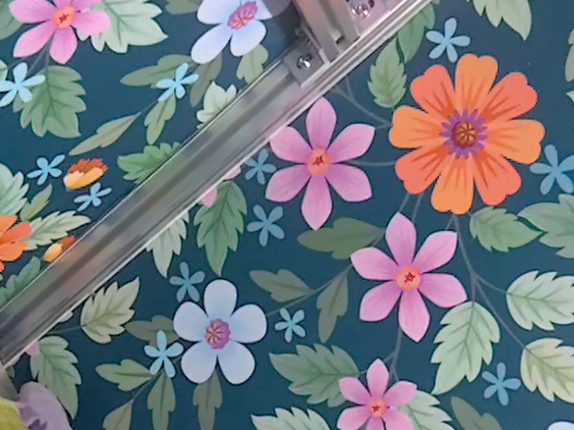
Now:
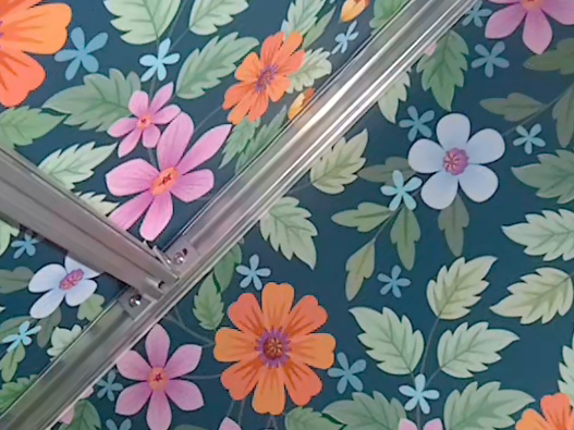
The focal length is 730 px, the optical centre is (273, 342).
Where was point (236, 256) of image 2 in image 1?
[428, 19]
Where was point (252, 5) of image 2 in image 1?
out of view
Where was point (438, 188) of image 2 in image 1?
out of view
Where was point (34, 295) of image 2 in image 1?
[200, 27]
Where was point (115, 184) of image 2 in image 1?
out of view
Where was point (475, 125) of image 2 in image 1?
out of view
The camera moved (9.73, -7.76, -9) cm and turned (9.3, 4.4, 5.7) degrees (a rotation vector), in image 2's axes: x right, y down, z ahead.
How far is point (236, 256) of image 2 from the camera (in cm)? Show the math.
Same point in image 1: (428, 19)
Lens distortion: small, but non-square pixels can throw off triangulation
Depth by eye ≈ 73.5 cm
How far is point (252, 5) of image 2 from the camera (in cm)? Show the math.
Same point in image 1: out of view, so can't triangulate
Depth by eye ≈ 53.1 cm
